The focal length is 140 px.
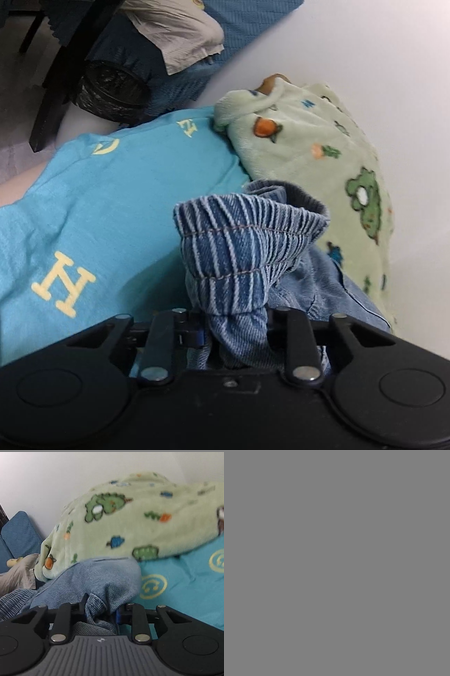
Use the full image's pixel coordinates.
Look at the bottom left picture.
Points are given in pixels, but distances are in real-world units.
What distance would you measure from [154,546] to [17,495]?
1.17 metres

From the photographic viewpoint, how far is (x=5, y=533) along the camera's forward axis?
38.01 inches

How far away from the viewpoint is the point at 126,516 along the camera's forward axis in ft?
1.45

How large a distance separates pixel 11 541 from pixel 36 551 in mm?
271

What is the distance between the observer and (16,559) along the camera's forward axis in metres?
0.98

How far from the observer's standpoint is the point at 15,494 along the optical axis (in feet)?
2.96

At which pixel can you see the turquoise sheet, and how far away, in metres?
(197, 590), 0.234 metres

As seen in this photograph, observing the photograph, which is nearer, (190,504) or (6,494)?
(190,504)

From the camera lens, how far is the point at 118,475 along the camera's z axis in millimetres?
868

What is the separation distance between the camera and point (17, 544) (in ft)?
3.29

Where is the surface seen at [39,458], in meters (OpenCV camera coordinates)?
(-0.544, -0.824, 0.778)

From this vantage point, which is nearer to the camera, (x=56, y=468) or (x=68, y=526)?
(x=68, y=526)

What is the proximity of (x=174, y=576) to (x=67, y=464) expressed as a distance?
3.362ft

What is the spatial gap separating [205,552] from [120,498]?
0.36 m

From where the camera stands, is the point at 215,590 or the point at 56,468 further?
the point at 56,468

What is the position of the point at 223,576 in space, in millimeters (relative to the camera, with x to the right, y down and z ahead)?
(213, 25, 209)

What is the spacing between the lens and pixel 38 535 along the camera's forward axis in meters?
1.00

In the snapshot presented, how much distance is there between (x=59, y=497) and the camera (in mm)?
939
